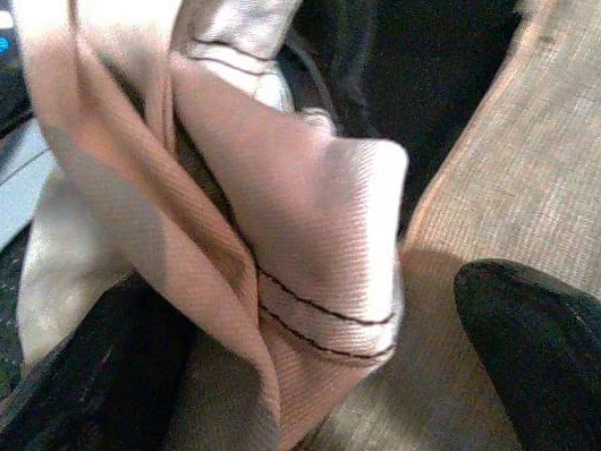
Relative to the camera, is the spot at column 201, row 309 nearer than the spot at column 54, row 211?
yep
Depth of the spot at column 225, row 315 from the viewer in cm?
7.0
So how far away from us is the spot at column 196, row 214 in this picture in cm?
7.4
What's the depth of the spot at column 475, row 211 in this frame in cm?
12.0
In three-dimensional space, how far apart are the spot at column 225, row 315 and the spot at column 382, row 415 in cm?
4.7
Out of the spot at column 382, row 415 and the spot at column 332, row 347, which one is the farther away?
spot at column 382, row 415
